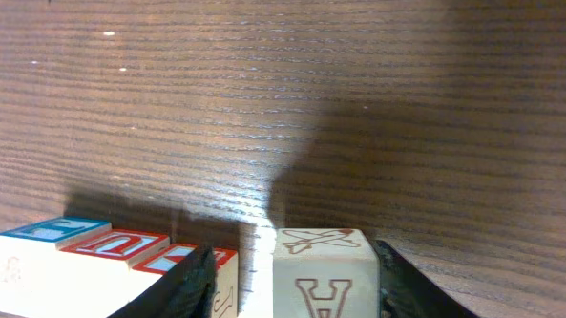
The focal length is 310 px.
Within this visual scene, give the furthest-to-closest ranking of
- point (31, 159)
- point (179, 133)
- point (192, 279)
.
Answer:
1. point (31, 159)
2. point (179, 133)
3. point (192, 279)

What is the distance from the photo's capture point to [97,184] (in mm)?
144

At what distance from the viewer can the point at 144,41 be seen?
0.442 ft

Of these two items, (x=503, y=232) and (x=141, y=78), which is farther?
(x=141, y=78)

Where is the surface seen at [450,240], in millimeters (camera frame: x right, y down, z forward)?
(60, 29, 110)

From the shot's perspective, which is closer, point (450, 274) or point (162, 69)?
point (450, 274)

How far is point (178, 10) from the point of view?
0.427 feet

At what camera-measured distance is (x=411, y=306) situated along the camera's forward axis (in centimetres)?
6.7

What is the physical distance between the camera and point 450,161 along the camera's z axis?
0.11 m

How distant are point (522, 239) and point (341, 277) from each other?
0.07 metres

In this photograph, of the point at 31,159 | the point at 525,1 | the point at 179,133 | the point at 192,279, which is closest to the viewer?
the point at 192,279

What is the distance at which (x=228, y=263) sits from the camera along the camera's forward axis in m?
0.12

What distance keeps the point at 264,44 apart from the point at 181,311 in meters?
0.10

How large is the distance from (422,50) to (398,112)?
2.3 cm

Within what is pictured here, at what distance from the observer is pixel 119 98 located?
0.14 meters

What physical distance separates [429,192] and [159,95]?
11.6 centimetres

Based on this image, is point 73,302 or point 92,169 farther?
point 92,169

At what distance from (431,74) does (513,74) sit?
26mm

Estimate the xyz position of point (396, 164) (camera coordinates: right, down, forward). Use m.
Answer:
(0.042, 0.002, 0.113)

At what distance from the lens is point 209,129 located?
0.425 feet

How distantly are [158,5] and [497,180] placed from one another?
0.491 ft

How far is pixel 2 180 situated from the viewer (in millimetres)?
158

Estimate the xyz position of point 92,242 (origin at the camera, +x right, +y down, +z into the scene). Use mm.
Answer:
(-76, 33, 124)
